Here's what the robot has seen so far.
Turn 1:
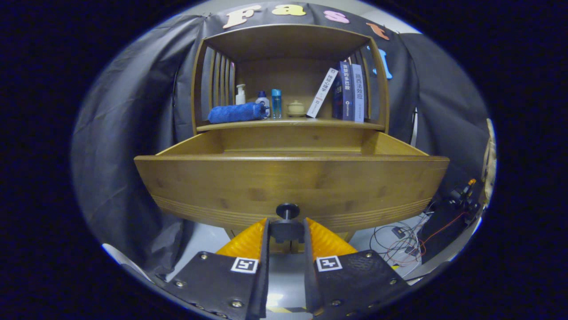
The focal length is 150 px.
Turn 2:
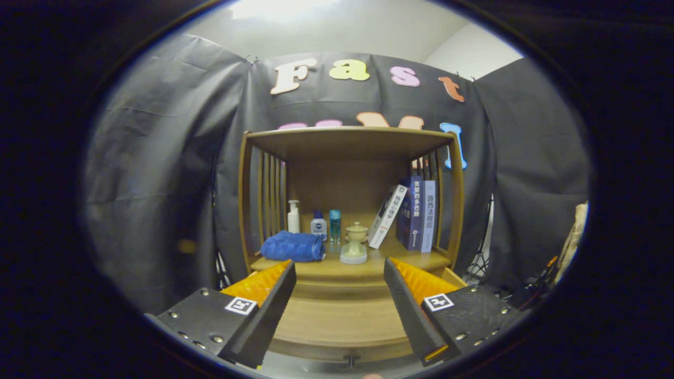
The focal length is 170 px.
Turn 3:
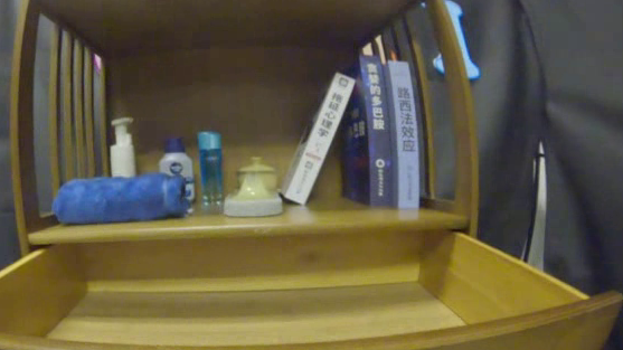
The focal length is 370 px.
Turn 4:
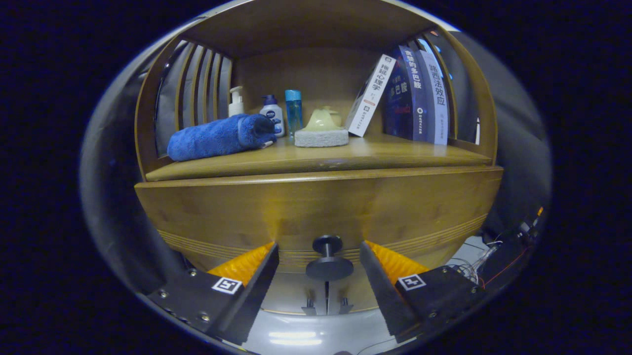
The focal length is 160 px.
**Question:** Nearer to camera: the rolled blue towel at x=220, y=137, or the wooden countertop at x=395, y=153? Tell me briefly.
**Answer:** The wooden countertop.

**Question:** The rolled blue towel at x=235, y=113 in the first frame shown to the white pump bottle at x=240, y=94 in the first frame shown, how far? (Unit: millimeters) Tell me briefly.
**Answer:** Around 248mm.

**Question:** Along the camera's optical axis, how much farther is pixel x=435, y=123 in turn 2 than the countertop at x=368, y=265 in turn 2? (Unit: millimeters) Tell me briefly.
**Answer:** 341mm farther.

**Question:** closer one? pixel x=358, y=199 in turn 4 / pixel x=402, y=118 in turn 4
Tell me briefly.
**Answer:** Going with pixel x=358, y=199 in turn 4.

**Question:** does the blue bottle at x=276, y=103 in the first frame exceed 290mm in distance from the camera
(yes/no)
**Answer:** Yes

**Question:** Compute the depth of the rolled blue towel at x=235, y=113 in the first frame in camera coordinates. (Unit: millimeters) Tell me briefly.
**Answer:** 371mm or so.

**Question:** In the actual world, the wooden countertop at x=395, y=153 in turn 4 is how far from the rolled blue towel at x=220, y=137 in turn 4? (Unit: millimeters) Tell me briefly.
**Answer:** That's roughly 212mm.

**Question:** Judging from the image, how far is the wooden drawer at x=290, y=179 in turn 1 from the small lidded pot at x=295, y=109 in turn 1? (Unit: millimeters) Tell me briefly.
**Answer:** Estimated: 484mm.

